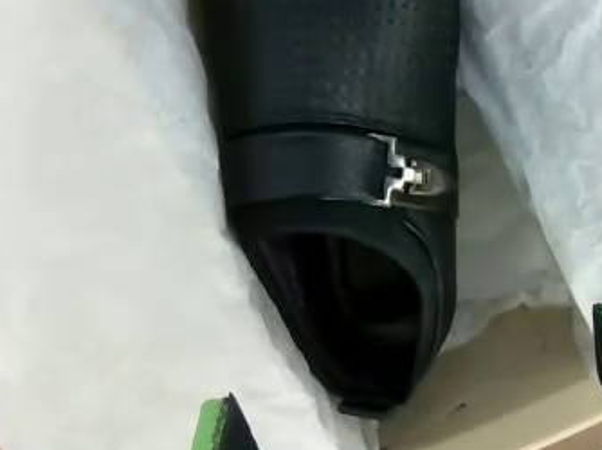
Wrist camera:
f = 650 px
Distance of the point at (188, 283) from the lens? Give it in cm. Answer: 22.7cm, roughly.
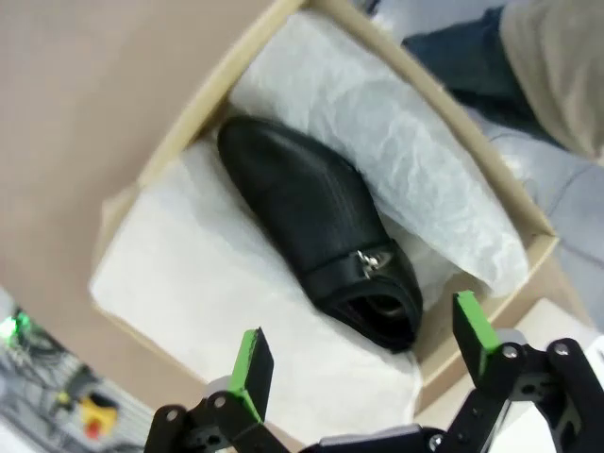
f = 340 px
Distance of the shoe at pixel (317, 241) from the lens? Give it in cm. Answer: 27.1cm, roughly.
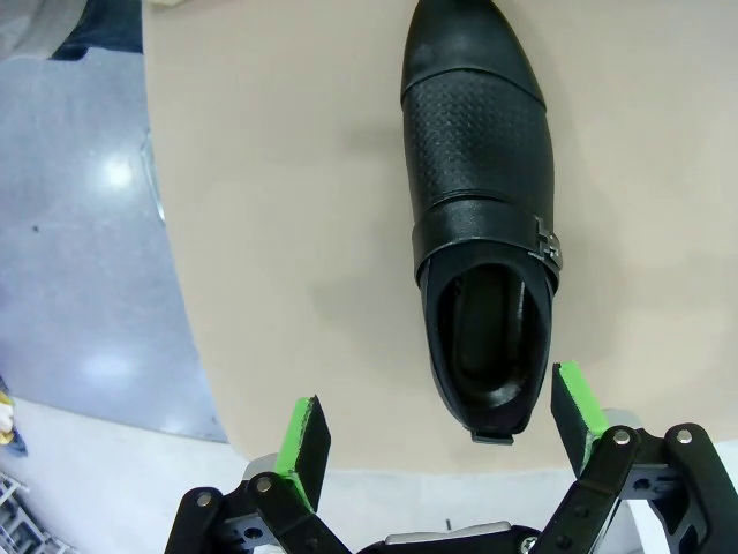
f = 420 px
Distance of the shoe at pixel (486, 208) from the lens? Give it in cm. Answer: 19.2cm, roughly.
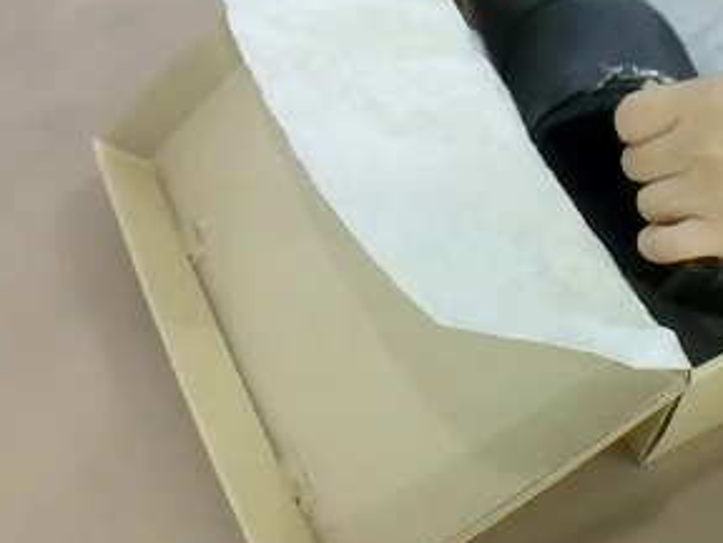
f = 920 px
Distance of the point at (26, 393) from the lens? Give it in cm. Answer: 74.0cm, roughly.
